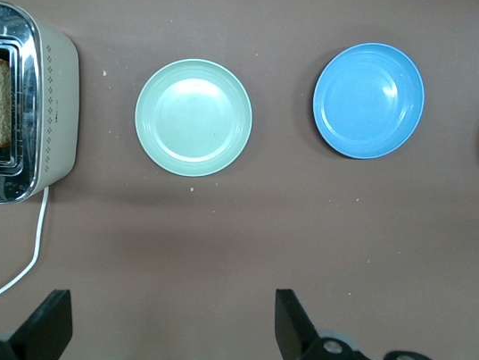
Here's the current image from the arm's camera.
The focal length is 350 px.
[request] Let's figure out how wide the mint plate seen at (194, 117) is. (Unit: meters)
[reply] ~0.200 m
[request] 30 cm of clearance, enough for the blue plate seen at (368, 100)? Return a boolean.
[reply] true
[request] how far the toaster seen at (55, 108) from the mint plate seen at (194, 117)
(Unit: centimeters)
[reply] ~23.2 cm
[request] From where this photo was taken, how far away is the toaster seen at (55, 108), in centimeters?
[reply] ~48.2 cm
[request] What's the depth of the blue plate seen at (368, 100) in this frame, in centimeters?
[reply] ~61.2 cm
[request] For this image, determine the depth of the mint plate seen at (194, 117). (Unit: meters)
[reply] ~0.609 m
